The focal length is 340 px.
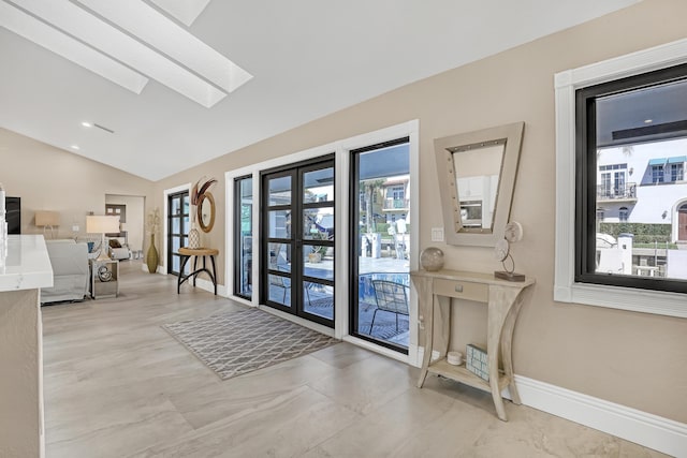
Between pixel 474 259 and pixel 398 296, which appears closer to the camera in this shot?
pixel 474 259

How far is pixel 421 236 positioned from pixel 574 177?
3.83 ft

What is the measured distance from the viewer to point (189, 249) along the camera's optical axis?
19.3 ft

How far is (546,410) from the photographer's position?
86.9 inches

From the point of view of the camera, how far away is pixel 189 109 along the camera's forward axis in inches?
184

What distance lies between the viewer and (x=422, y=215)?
2.90 metres

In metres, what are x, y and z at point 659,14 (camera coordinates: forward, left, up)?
(1.86, -1.73, 1.18)

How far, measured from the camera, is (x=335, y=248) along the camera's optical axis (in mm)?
3707

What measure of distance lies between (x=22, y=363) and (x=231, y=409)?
1.41 m

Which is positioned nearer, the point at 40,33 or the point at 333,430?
the point at 333,430

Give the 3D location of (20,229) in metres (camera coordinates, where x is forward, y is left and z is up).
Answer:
(7.95, 7.57, 0.00)

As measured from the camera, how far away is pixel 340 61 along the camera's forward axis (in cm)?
294

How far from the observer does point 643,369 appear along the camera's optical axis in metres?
1.90

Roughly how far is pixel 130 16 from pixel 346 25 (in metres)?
2.33

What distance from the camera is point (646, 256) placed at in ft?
6.53

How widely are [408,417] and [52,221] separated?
966cm

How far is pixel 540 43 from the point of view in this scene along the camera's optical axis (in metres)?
2.26

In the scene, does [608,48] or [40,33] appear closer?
[608,48]

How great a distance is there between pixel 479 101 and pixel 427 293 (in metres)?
1.50

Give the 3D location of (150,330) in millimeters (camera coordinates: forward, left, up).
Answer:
(3885, 2209, -1169)

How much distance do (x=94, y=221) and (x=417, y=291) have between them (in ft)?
19.5
